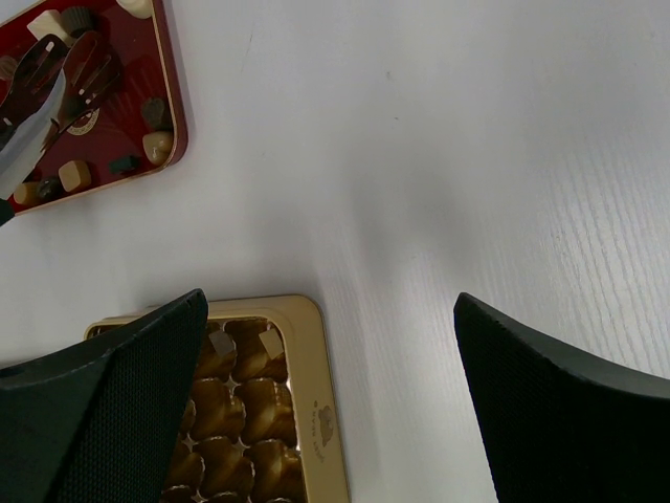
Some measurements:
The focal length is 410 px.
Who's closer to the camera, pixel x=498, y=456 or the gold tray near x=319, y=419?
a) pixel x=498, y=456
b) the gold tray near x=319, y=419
a
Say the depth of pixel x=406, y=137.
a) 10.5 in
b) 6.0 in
a
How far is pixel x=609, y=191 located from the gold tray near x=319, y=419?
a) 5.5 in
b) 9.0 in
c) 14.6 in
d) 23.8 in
b
